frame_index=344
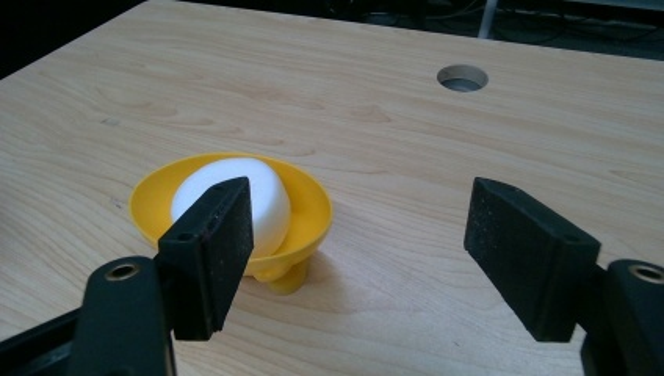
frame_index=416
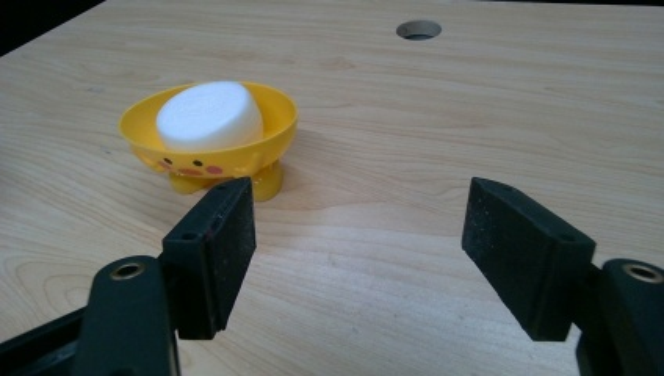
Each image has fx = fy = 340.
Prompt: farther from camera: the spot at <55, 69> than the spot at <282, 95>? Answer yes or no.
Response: yes

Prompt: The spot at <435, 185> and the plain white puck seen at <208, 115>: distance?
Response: approx. 15.5 cm

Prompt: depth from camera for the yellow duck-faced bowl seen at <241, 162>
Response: approx. 20.4 cm

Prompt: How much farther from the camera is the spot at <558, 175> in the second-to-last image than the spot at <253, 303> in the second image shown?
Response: 6.1 cm

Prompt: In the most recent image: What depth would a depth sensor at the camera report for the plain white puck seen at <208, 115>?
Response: approx. 21.0 cm

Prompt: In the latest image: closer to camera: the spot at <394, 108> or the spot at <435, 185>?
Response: the spot at <435, 185>

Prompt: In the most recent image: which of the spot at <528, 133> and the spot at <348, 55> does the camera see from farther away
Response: the spot at <348, 55>

